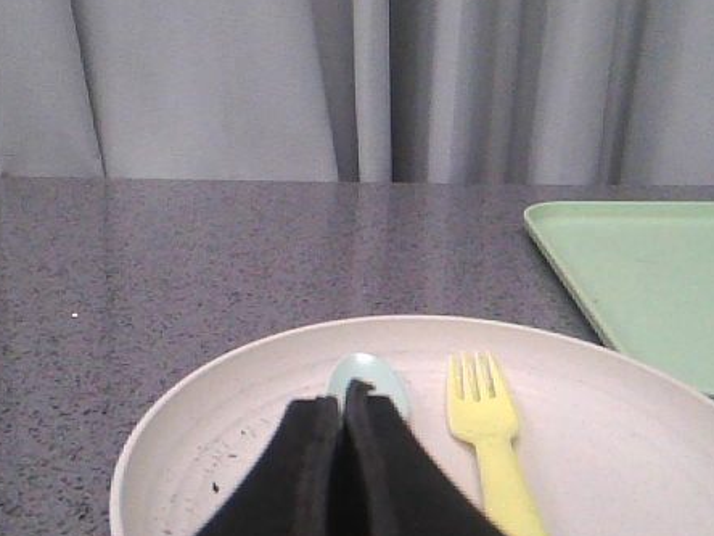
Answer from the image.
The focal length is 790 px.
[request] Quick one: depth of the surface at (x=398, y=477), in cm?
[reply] 9.2 centimeters.
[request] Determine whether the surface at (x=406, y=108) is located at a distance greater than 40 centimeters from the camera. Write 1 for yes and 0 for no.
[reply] 1
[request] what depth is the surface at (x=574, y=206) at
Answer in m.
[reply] 0.553 meters.
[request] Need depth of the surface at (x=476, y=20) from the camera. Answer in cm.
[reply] 62.7 centimeters.
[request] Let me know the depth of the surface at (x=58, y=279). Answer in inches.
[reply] 17.5 inches.
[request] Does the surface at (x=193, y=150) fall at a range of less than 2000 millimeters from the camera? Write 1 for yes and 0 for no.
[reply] 1
